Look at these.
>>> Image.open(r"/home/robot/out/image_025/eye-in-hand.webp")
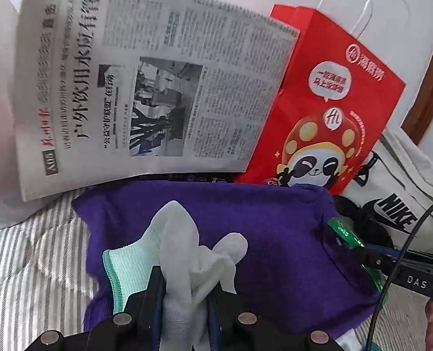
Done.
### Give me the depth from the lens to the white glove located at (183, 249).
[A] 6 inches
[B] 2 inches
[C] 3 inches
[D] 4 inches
D

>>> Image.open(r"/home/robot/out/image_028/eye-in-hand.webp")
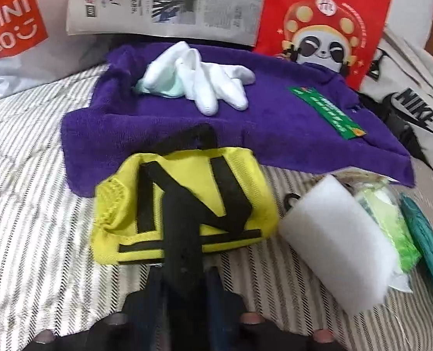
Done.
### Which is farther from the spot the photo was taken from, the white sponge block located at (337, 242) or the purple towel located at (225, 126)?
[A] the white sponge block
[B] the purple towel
B

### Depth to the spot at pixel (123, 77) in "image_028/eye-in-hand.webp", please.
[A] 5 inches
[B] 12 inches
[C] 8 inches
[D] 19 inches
C

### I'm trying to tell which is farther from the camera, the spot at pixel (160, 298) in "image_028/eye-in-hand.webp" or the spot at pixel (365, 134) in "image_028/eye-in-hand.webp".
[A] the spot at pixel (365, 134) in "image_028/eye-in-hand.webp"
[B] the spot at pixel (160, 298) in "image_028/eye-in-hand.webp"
A

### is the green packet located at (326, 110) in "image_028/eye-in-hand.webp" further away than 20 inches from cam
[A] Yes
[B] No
B

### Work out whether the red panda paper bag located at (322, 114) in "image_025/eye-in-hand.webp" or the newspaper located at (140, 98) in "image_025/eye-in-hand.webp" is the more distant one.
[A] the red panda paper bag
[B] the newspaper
A

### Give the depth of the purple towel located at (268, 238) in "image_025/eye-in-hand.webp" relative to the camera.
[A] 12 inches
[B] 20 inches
A

